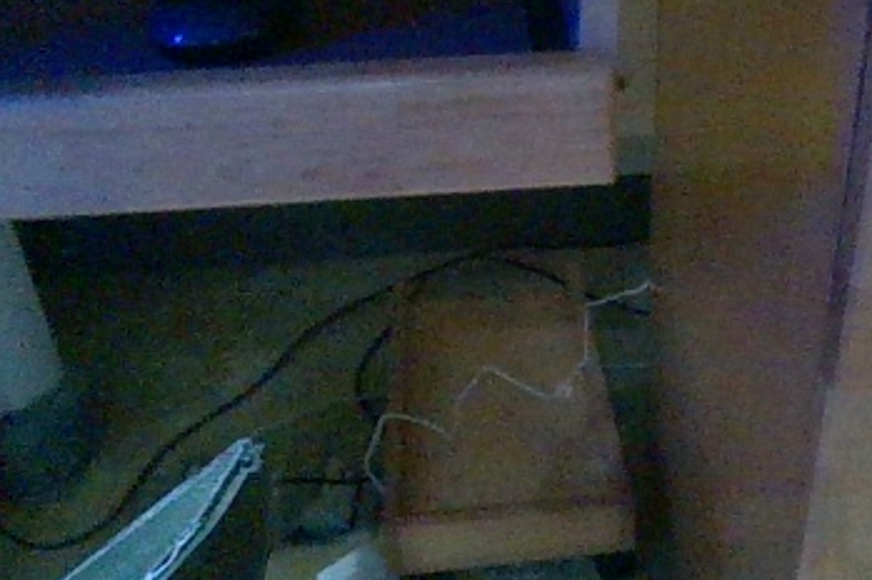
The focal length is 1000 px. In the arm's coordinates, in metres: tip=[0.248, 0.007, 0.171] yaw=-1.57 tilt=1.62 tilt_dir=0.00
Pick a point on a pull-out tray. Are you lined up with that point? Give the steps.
Pull-out tray: pixel (198, 133)
Spot straight below the gripper: (666, 480)
Offset right in the picture: about -0.142 m
Offset up in the picture: about 0.240 m
Picture right, in the arm's axes = (cos(yaw), sin(yaw)) = (cos(-1.57), sin(-1.57)) = (0.001, -1.000)
Picture up, in the arm's axes = (-sin(yaw), cos(yaw)) = (1.000, 0.001)
Move = offset right * picture right + offset up * picture up = -0.142 * (0.001, -1.000) + 0.240 * (1.000, 0.001) = (0.240, 0.142) m
Goal = tip + move = (0.248, 0.007) + (0.240, 0.142) = (0.488, 0.149) m
Length of the move = sqrt(0.240^2 + 0.142^2) = 0.279 m
Lined up (within 0.02 m)? 0.279 >= 0.02, so no
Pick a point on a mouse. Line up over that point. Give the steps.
Mouse: pixel (213, 21)
Spot straight below the gripper: (666, 480)
Offset right in the picture: about -0.137 m
Offset up in the picture: about 0.260 m
Picture right, in the arm's axes = (cos(yaw), sin(yaw)) = (cos(-1.57), sin(-1.57)) = (0.001, -1.000)
Picture up, in the arm's axes = (-sin(yaw), cos(yaw)) = (1.000, 0.001)
Move = offset right * picture right + offset up * picture up = -0.137 * (0.001, -1.000) + 0.260 * (1.000, 0.001) = (0.260, 0.137) m
Goal = tip + move = (0.248, 0.007) + (0.260, 0.137) = (0.508, 0.144) m
Length of the move = sqrt(0.260^2 + 0.137^2) = 0.294 m
Lined up before moving (within 0.02 m)? 0.294 >= 0.02, so no
